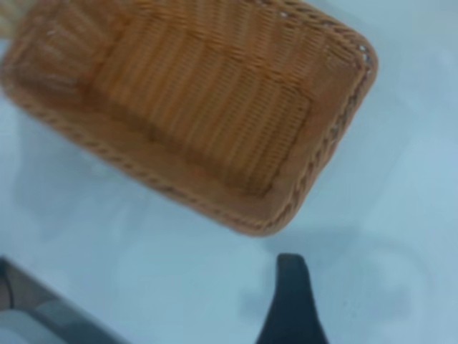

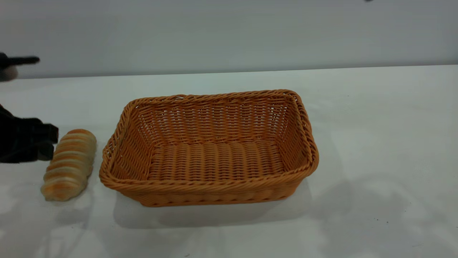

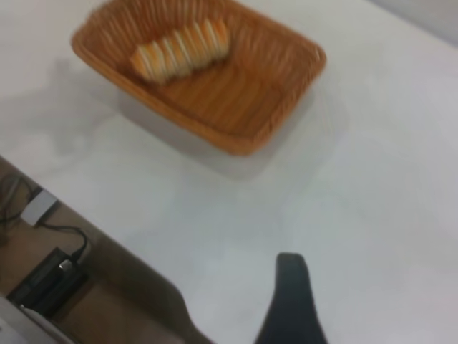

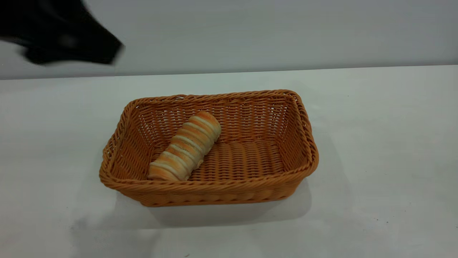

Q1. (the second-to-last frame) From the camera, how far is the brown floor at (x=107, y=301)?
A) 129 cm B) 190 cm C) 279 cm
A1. A) 129 cm

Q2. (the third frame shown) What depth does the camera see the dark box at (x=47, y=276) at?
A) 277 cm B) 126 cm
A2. B) 126 cm

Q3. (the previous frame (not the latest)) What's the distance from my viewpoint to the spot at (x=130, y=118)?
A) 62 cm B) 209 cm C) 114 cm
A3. A) 62 cm

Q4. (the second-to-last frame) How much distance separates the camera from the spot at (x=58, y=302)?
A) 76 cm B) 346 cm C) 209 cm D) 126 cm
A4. D) 126 cm

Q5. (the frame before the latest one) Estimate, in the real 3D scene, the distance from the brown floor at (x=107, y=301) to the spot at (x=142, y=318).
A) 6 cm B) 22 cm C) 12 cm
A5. C) 12 cm

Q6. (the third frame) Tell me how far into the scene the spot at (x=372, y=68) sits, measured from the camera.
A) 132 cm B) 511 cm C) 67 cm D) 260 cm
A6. C) 67 cm

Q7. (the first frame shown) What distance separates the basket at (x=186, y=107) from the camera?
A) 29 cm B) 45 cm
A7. B) 45 cm

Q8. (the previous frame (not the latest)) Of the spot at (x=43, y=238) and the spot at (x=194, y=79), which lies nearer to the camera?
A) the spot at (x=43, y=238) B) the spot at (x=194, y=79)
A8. B) the spot at (x=194, y=79)

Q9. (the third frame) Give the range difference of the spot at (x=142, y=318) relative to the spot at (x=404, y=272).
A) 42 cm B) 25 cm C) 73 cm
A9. C) 73 cm

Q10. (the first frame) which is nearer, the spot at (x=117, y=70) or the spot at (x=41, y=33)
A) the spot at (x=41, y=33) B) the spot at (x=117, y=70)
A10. A) the spot at (x=41, y=33)

